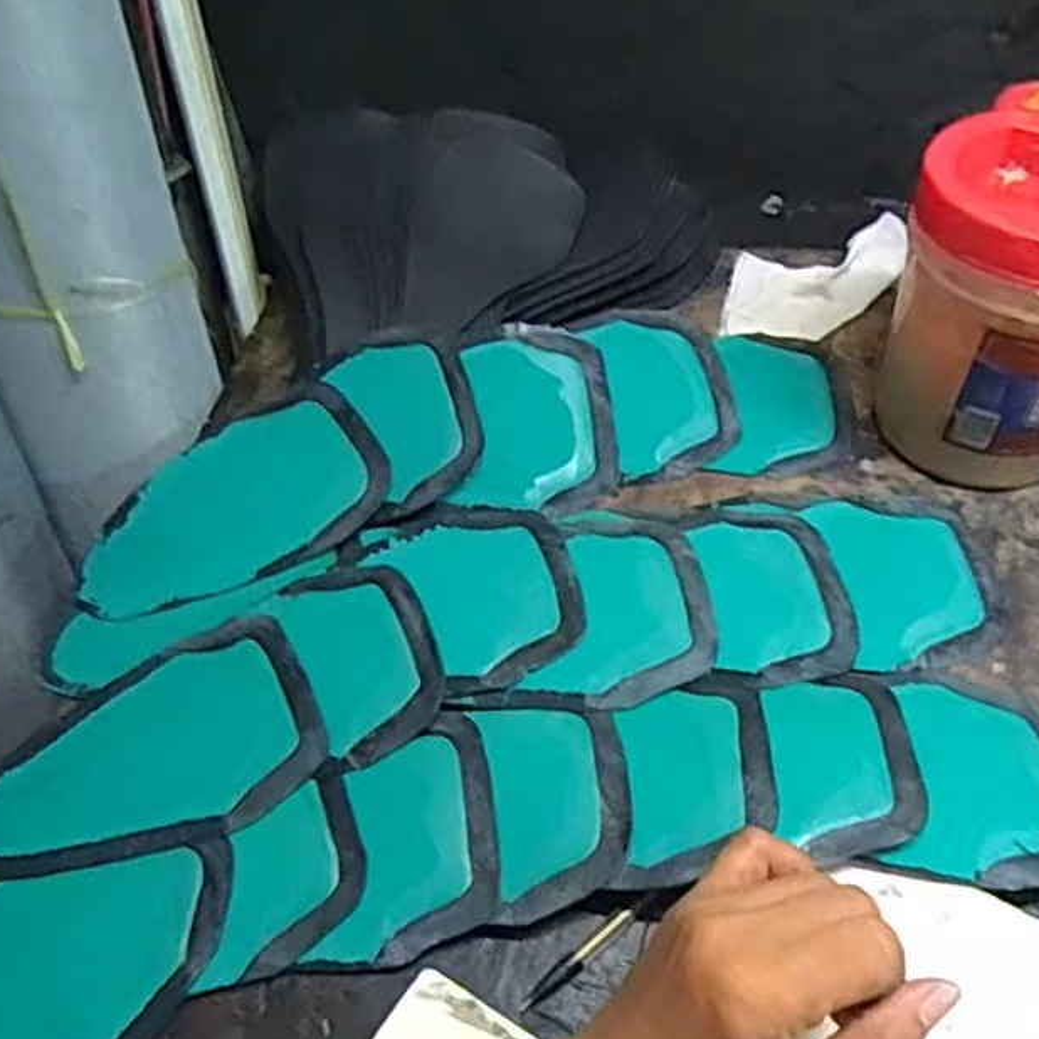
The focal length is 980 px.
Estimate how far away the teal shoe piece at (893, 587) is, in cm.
47.1
